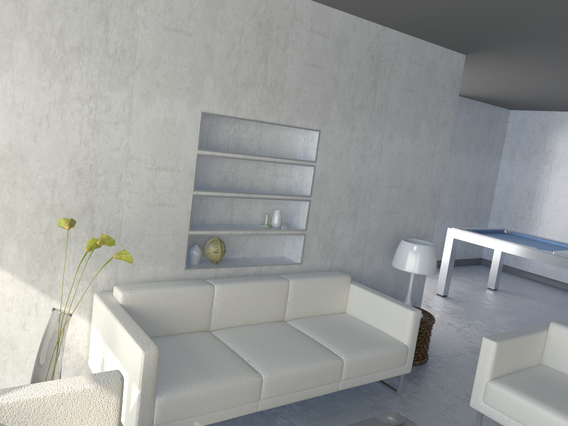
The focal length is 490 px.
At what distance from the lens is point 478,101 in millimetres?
7135

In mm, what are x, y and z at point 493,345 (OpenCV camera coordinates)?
(1203, 758, 2820)

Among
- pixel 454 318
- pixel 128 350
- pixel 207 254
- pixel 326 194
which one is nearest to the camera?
pixel 128 350

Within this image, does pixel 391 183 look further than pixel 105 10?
Yes

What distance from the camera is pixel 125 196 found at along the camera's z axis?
279 centimetres

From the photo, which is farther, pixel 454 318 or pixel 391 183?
pixel 454 318

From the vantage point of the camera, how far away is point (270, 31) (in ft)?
10.2

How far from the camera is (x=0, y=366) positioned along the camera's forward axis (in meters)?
2.58

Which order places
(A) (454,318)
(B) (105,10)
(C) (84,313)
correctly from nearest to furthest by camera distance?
(B) (105,10), (C) (84,313), (A) (454,318)

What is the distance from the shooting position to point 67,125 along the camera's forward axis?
2.54m

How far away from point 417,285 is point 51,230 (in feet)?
10.4

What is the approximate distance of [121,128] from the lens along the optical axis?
8.87 feet

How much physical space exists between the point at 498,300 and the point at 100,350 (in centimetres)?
491

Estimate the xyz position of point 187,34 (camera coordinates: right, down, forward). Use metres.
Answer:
(-0.55, -1.02, 2.81)

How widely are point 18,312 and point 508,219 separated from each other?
7072 millimetres

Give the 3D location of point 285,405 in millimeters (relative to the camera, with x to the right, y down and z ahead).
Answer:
(12, 1162, 2966)

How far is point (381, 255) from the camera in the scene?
13.6ft

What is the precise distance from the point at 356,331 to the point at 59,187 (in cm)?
202

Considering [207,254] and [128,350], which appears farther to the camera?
[207,254]

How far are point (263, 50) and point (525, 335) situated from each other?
7.87 ft

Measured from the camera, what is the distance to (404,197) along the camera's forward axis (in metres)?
4.16

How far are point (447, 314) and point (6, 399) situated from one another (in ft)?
14.5

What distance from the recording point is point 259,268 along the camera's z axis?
343cm
